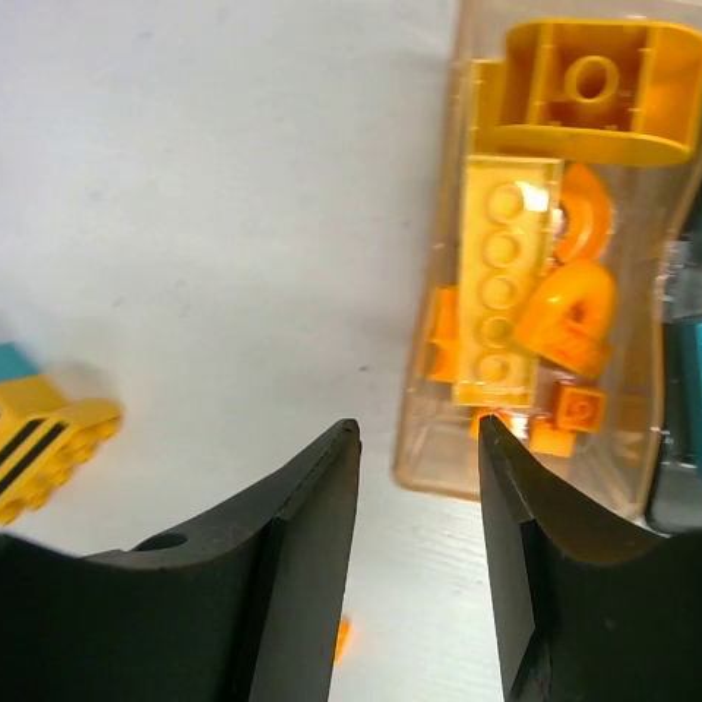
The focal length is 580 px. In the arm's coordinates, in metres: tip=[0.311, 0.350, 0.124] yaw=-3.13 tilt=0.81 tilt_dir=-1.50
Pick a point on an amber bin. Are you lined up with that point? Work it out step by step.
Amber bin: at (443, 471)
Where the gripper would land if lowered vertically: (441, 386)
Offset right in the picture: about 0.001 m
Offset up in the picture: about -0.037 m
Picture right, in the arm's axes = (cos(yaw), sin(yaw)) = (cos(-3.13), sin(-3.13)) = (-1.000, -0.012)
Picture up, in the arm's axes = (-sin(yaw), cos(yaw)) = (0.012, -1.000)
Move = offset right * picture right + offset up * picture up = 0.001 * (-1.000, -0.012) + (-0.037) * (0.012, -1.000) = (-0.001, 0.037) m
Target = tip + move = (0.311, 0.350) + (-0.001, 0.037) = (0.310, 0.387) m
Length of the move = sqrt((-0.001)^2 + 0.037^2) = 0.037 m
Lined up (within 0.02 m)? 0.037 >= 0.02, so no
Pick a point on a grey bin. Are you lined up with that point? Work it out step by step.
Grey bin: at (670, 490)
Where the gripper would land if lowered vertically: (441, 386)
Offset right in the picture: about 0.096 m
Offset up in the picture: about -0.045 m
Picture right, in the arm's axes = (cos(yaw), sin(yaw)) = (cos(-3.13), sin(-3.13)) = (-1.000, -0.012)
Picture up, in the arm's axes = (-sin(yaw), cos(yaw)) = (0.012, -1.000)
Move = offset right * picture right + offset up * picture up = 0.096 * (-1.000, -0.012) + (-0.045) * (0.012, -1.000) = (-0.097, 0.044) m
Target = tip + move = (0.311, 0.350) + (-0.097, 0.044) = (0.214, 0.394) m
Length of the move = sqrt((-0.097)^2 + 0.044^2) = 0.107 m
Lined up (within 0.02 m)? 0.107 >= 0.02, so no
